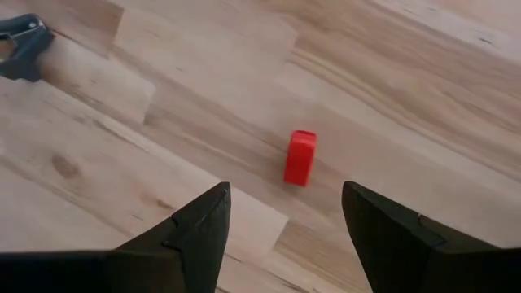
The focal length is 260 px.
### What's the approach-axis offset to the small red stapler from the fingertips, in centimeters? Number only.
7.0

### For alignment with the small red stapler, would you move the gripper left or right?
right

